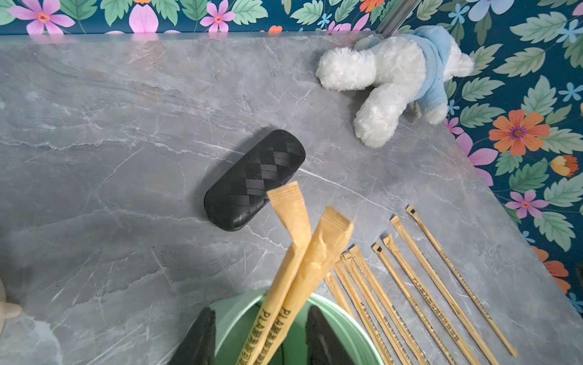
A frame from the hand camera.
Work out how far the surface at [400, 198] is from the camera's viewpoint.
43.5 centimetres.
Could you tell me how far apart the surface at [43, 159] and the surface at [279, 253] really are?
27.6 centimetres.
Can you tell how far the surface at [203, 157] is from the camera?
30.9 centimetres.
does the camera sit more than 20 centimetres from the surface at [306, 238]
No.
What depth does the camera see the surface at [279, 253] at?
30.3 centimetres.
Can you tell me whether the surface at [400, 171] or the surface at [43, 159] is closer to the camera?
The surface at [43, 159].
Is it more than 100 centimetres from the camera to the surface at [455, 171]?
No.
Using depth, how far is the surface at [400, 171] from the surface at [306, 238]?
40.3 centimetres.
